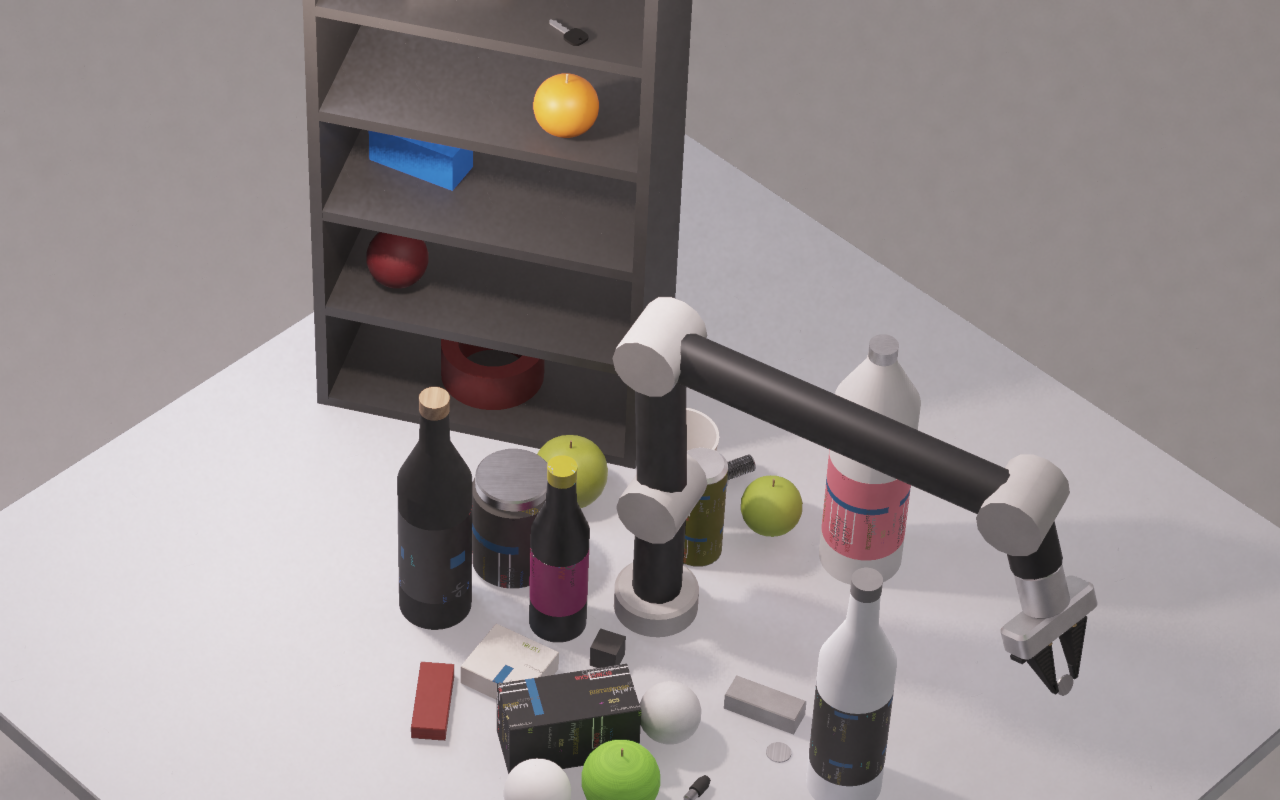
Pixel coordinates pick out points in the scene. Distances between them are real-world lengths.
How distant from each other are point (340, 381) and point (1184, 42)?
2273 millimetres

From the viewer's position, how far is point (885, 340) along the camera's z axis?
12.344 feet

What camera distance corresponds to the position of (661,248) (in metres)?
3.93

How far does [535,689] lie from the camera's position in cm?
373.2

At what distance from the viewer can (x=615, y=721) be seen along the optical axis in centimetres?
372.1

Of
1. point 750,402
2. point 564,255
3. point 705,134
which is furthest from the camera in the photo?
point 705,134

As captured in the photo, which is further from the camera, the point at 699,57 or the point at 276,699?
the point at 699,57

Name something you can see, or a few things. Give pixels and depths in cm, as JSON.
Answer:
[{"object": "bottle", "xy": [864, 492], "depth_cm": 384.7}, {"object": "block", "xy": [432, 701], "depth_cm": 378.9}]

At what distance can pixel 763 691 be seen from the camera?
380.6 cm

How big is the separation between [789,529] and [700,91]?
1974 millimetres

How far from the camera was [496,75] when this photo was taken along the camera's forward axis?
12.668 feet

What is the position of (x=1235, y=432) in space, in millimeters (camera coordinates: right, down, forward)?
(850, 46, 5350)

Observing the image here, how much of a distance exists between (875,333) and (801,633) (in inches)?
18.29

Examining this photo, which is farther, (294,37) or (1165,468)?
(294,37)

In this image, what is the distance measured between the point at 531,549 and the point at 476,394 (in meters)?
0.32

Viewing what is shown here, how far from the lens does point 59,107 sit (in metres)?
5.76

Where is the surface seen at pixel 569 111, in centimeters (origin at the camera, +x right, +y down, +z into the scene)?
(-7.1, -28.9, 375.3)

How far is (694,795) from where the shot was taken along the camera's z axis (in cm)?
372.3
